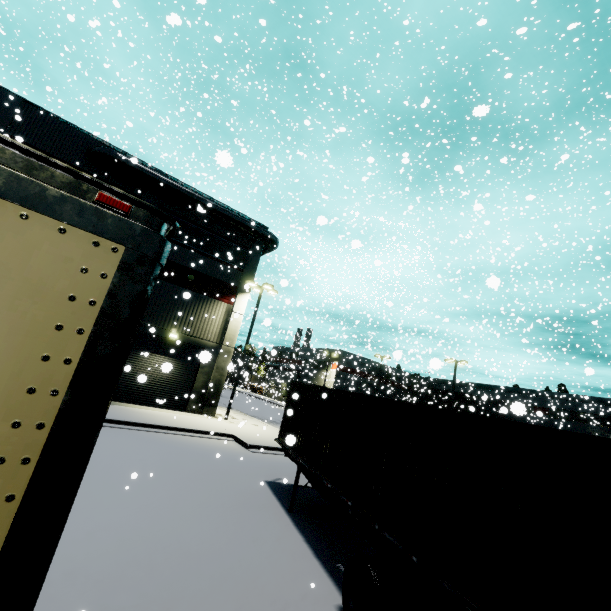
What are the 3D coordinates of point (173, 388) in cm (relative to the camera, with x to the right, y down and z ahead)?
(-883, 554, 2152)

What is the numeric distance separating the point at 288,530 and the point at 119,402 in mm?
15942

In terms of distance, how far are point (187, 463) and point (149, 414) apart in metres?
7.50

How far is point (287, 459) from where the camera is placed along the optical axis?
15.9m

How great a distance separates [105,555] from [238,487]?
523cm

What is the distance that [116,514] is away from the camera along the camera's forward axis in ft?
22.9

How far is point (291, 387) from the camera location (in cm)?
1232

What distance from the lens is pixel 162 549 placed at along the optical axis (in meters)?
6.11

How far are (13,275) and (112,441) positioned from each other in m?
13.6

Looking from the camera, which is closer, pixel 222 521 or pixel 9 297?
pixel 9 297

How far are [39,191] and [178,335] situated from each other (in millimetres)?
21899

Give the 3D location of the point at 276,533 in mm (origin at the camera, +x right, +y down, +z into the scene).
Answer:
(-705, 5502, 7812)

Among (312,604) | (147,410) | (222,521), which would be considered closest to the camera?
(312,604)

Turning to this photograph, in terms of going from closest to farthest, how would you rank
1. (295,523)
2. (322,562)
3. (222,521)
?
(322,562) < (222,521) < (295,523)

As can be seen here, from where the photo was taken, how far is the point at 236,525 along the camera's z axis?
774cm

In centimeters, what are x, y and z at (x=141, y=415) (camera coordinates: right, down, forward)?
(-860, 576, 1691)

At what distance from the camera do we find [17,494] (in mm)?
1142

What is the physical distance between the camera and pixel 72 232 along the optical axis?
1288 millimetres

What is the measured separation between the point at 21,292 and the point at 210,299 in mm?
22650

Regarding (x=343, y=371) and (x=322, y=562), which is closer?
(x=322, y=562)

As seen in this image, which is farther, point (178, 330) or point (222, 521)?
point (178, 330)

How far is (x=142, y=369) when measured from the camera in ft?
67.4

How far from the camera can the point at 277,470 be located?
530 inches
